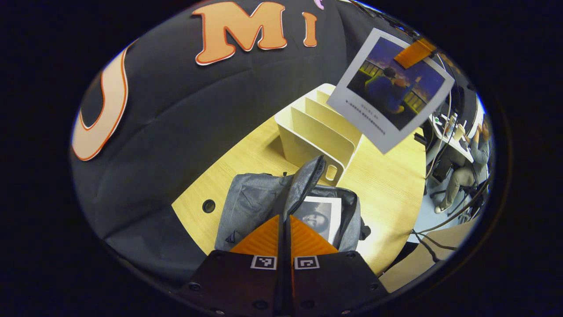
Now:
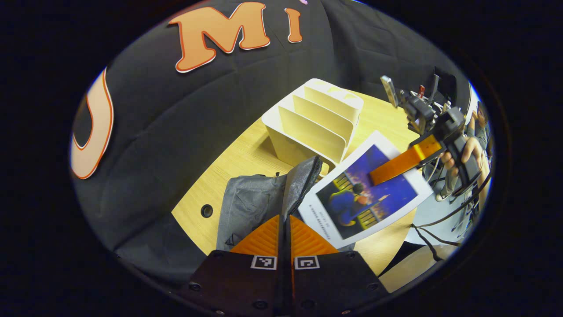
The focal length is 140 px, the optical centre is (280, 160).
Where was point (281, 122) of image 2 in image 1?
[293, 123]
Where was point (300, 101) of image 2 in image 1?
[312, 104]
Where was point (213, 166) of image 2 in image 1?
[220, 162]
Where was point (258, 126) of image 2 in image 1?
[268, 126]
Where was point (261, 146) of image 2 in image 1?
[270, 146]
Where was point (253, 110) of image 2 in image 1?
[264, 109]
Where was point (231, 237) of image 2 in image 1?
[232, 234]
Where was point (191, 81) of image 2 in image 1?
[209, 74]
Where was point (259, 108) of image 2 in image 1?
[271, 108]
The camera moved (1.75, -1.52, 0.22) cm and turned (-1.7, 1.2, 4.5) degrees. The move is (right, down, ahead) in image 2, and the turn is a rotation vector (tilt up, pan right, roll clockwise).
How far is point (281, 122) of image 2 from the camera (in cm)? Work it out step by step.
Match in image 1: (293, 123)
Lens distortion: too large to triangulate
Depth ≈ 46.3 cm
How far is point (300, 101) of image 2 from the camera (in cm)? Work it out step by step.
Match in image 1: (312, 104)
Lens distortion: too large to triangulate
Depth ≈ 45.0 cm
